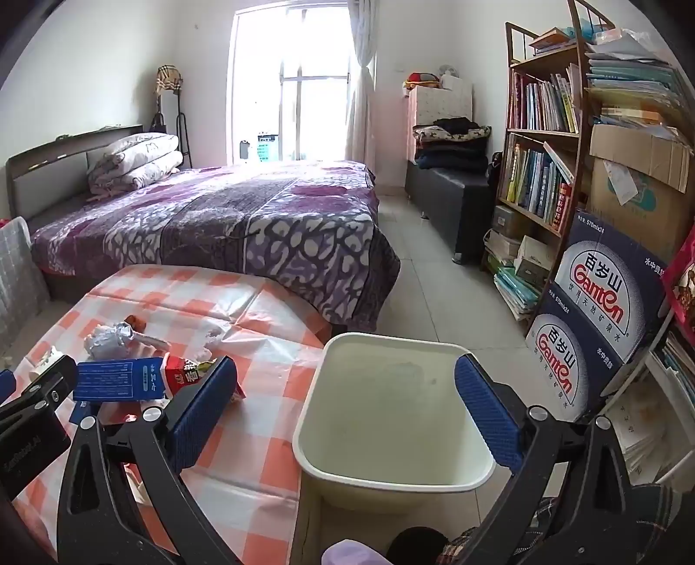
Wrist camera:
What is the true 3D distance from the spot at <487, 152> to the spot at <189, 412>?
approx. 198.6 centimetres
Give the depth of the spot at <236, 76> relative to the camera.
approx. 195.1 centimetres
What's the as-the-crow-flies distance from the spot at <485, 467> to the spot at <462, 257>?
approx. 113.5 centimetres
